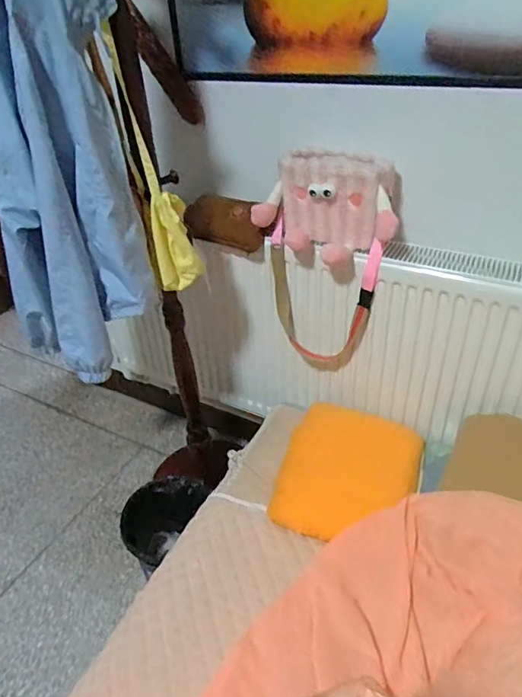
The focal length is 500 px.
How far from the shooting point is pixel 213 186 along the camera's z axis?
135.3cm

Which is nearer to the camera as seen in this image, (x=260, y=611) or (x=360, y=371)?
(x=260, y=611)

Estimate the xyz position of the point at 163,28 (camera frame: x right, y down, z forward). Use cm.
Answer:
(-23.2, -76.3, 120.0)

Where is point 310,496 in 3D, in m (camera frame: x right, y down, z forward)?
(0.108, 0.321, 1.097)

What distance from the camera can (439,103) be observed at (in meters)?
1.324

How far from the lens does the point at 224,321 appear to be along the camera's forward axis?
1473mm

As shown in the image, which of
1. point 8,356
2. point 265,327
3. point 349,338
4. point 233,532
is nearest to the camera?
point 233,532

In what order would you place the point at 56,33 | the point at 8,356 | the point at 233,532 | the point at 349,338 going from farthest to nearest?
the point at 8,356
the point at 349,338
the point at 233,532
the point at 56,33

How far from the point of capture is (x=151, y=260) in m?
1.074

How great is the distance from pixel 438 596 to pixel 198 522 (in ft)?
1.623

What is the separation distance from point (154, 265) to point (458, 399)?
0.760 m

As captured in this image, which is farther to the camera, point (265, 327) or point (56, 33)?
point (265, 327)

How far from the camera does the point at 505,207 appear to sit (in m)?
1.436

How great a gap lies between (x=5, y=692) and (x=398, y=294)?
51.50 inches

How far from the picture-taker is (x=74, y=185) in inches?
37.10

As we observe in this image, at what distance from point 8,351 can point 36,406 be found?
0.452 m

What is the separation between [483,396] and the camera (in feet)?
3.750

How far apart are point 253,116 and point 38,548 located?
138.5 centimetres

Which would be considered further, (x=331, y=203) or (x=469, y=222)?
(x=469, y=222)

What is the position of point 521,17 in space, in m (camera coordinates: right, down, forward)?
(0.449, -0.570, 0.862)

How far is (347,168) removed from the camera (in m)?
1.017

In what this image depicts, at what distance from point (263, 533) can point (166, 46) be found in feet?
3.772

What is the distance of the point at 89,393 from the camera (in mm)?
2171
